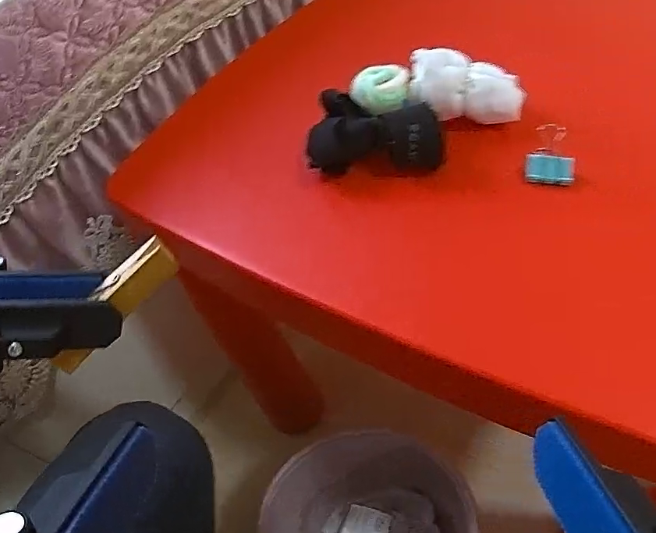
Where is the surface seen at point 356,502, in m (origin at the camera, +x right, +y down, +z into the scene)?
(0.034, 0.296, 0.554)

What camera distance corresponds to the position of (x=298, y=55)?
40.6 cm

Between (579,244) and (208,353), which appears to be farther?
(208,353)

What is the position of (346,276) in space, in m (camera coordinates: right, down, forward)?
(0.009, 0.005, 0.241)

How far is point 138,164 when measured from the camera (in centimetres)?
35.4

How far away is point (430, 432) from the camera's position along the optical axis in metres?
0.637

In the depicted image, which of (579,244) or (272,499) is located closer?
(579,244)

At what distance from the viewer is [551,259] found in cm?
21.9

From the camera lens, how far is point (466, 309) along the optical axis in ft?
0.702

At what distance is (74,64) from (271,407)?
481 millimetres

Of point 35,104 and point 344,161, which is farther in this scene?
point 35,104

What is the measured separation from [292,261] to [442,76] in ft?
0.462

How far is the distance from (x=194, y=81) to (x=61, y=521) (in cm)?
46.7

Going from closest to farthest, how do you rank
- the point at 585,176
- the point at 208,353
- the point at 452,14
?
the point at 585,176 < the point at 452,14 < the point at 208,353

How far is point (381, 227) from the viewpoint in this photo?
0.256 metres

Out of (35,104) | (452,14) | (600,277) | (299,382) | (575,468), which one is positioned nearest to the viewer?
(575,468)

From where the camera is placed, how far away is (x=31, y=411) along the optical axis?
0.398m

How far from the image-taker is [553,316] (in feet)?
0.660

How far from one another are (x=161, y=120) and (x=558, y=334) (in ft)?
1.324

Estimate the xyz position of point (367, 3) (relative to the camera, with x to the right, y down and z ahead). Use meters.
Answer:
(0.040, -0.279, 0.455)

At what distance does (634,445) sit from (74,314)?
0.221 meters

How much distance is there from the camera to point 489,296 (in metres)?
0.215

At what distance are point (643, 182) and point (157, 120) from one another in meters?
0.417
